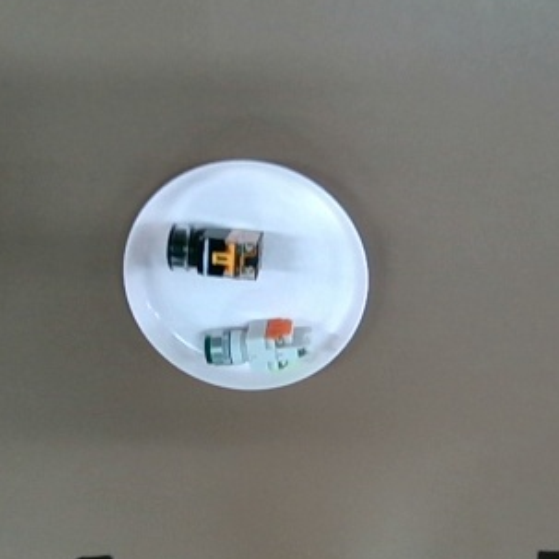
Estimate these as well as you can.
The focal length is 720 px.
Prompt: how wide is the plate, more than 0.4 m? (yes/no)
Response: no

